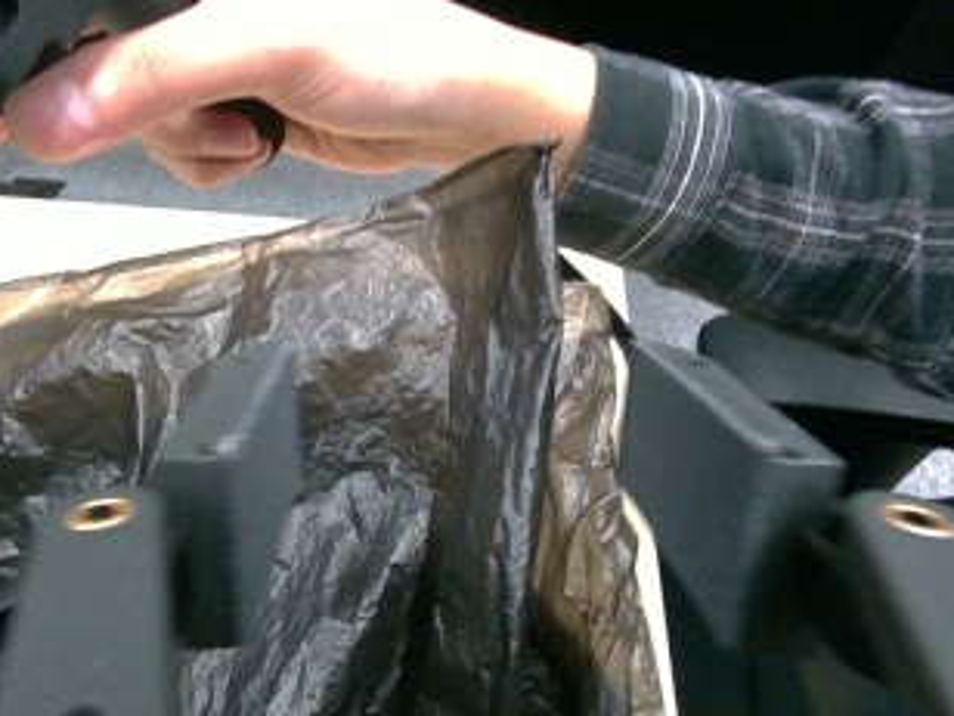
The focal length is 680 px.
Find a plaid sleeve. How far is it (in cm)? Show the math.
Position in the image: (837, 203)
Edges: (797, 330), (854, 83)
Span in the image = sqrt((854 - 797)^2 + (330 - 83)^2) = 253 px
Real span ≈ 9.9 cm
Depth = focal length * real span / span in the image = 680 * 9.9 / 253 = 26.6 cm
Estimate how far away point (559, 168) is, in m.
0.226
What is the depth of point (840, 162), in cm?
24.3
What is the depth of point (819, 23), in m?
1.185
